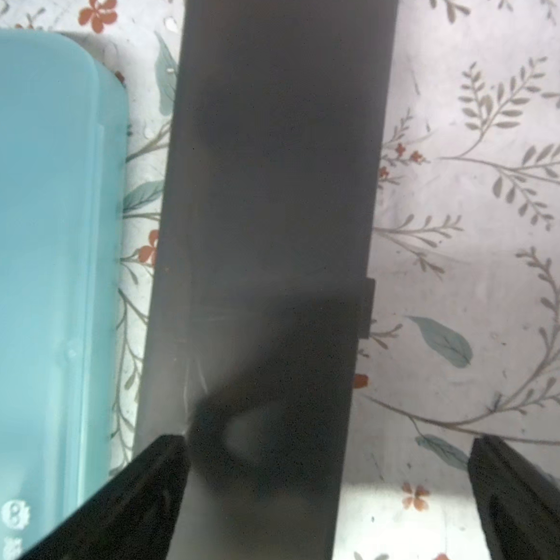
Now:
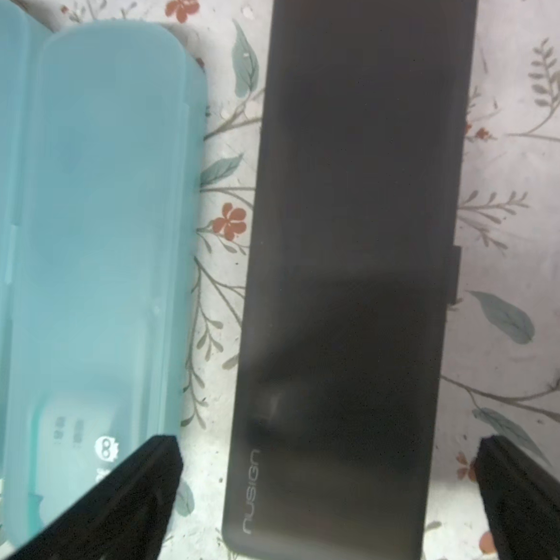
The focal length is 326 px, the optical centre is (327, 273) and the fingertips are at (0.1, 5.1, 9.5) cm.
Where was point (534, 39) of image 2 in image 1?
[463, 63]
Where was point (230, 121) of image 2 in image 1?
[155, 141]
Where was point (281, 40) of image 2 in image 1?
[194, 52]
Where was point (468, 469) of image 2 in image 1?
[413, 498]
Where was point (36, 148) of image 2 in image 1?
out of view
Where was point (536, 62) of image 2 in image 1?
[465, 86]
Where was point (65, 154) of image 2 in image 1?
out of view
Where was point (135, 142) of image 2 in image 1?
[42, 165]
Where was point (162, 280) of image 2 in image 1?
[77, 317]
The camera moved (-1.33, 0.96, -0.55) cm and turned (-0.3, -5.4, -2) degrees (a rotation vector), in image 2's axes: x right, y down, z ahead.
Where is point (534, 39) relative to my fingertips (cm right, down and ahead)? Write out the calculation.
In image 1: (463, 63)
Lens distortion: small, but non-square pixels can throw off triangulation
Depth ≈ 12.3 cm
Right of the camera ≈ 7.9 cm
Down from the camera ≈ -8.3 cm
From the fingertips = (right, down, depth) − fingertips = (7.9, -8.3, 12.3) − (0.1, 5.1, 9.5) = (7.8, -13.4, 2.8) cm
Between the fingers? no
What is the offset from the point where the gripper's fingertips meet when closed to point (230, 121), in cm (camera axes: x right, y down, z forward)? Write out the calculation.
In image 1: (155, 141)
Lens distortion: small
Without the rotation = (155, 141) rotated by (0.3, 5.4, 2) degrees = (197, 140)
Parallax in x = 197 − 230 = -33 px
Pixels from centre = 197 − 327 = -130 px
Depth = (focal length × move right − pixels from centre × move ahead) ÷ parallax = (326 × (-1.33) − (-130) × (-0.55)) ÷ (-33) = (-433.58 − 71.5) ÷ (-33) = -505.08 ÷ (-33) = 15.3 cm
Right of the camera ≈ -4.6 cm
Down from the camera ≈ -6.7 cm
From the fingertips = (right, down, depth) − fingertips = (-4.6, -6.7, 15.3) − (0.1, 5.1, 9.5) = (-4.7, -11.8, 5.8) cm
Between the fingers? no
